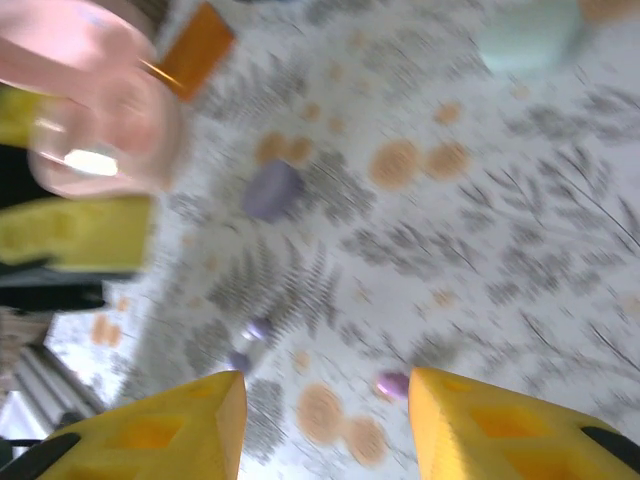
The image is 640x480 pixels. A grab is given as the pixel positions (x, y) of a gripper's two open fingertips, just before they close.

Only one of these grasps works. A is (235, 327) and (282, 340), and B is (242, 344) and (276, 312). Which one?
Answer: A

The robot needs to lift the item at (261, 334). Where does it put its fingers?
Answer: [[237, 325], [282, 335]]

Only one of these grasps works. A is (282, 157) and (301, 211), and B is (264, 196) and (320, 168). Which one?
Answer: A

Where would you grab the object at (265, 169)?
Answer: [[255, 231], [300, 157]]

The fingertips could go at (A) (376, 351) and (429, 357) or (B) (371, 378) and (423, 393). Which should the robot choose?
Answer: B

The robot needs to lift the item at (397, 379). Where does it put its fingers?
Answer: [[393, 357], [399, 416]]

